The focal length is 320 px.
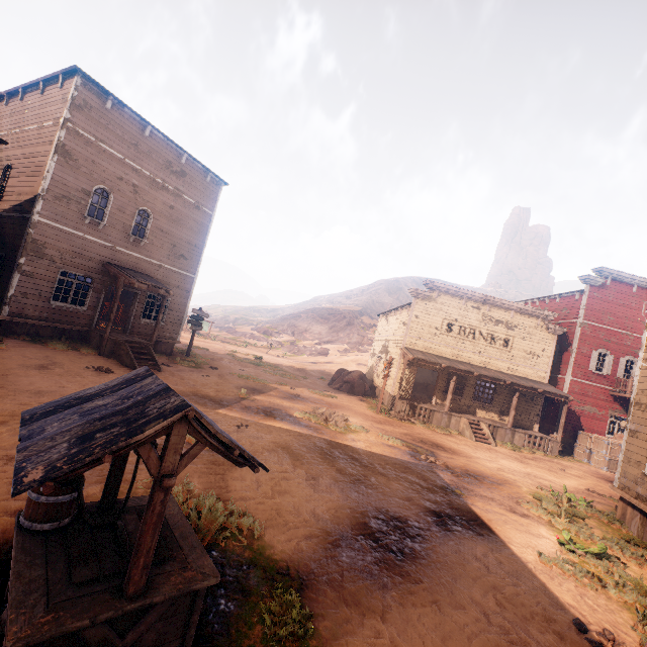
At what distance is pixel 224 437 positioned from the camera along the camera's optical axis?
9.19 ft

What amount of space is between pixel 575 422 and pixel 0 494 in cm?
2784

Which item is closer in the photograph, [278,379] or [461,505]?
[461,505]

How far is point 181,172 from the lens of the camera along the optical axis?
17500 mm

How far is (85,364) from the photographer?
12.1 meters

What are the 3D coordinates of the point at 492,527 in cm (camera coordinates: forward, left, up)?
(750, -392, -472)

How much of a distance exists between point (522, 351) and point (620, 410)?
25.9ft

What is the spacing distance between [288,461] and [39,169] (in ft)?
49.7

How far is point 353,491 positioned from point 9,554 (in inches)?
230

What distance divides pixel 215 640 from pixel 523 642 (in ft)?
13.0

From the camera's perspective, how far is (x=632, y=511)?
9.53 m

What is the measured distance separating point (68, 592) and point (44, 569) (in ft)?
1.10

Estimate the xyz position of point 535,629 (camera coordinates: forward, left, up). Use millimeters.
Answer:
(4531, -2967, -4283)

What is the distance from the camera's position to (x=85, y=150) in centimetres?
1362

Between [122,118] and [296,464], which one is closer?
[296,464]

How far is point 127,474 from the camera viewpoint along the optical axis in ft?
18.4

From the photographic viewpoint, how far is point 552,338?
21.9 metres

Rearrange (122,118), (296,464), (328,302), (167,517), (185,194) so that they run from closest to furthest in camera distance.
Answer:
(167,517) → (296,464) → (122,118) → (185,194) → (328,302)

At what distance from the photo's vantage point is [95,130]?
45.3ft

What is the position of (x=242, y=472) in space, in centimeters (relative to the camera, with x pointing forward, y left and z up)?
(687, 173, -317)

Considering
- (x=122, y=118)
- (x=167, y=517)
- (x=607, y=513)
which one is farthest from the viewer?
(x=122, y=118)

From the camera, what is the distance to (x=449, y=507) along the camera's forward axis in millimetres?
7945

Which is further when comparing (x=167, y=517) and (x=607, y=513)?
(x=607, y=513)
